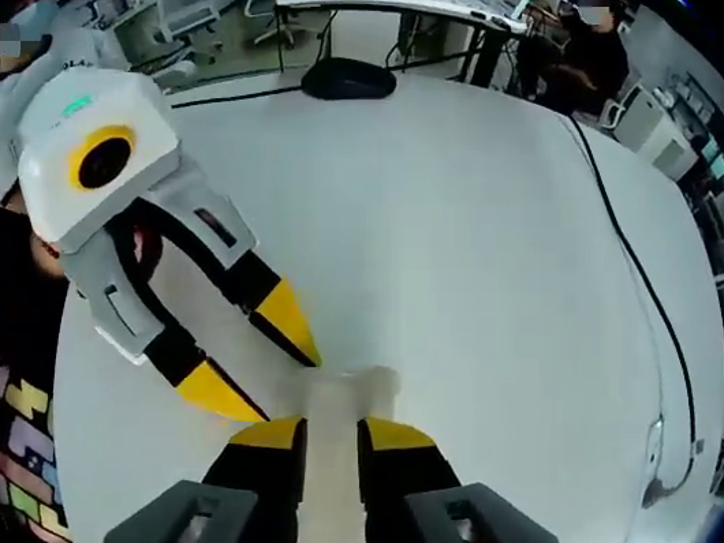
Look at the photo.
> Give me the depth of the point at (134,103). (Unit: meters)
0.059 m
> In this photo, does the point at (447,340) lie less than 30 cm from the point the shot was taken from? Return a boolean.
true
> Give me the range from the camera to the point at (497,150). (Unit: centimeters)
25.1 cm
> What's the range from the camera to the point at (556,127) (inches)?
11.9 in
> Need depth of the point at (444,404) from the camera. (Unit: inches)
6.0 in
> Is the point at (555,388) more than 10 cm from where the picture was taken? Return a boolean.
true
